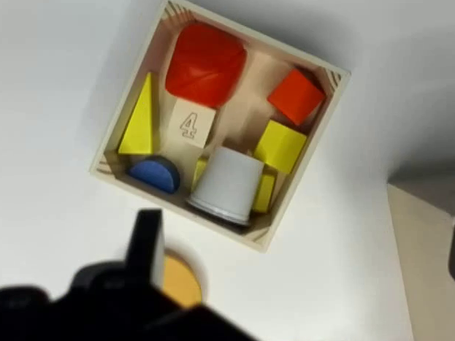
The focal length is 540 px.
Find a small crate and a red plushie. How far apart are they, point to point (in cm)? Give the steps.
Small crate: at (245, 116), depth ≈ 40.9 cm
Red plushie: at (209, 55), depth ≈ 36.6 cm
Gap across the image ≈ 4.6 cm
Depth gap = 40.9 − 36.6 = 4.3 cm
Distance = √(gap across the image² + depth gap²) = √(4.6² + 4.3²) = 6.3 cm
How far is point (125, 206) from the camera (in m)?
0.43
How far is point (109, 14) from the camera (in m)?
0.41
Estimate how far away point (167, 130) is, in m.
0.41
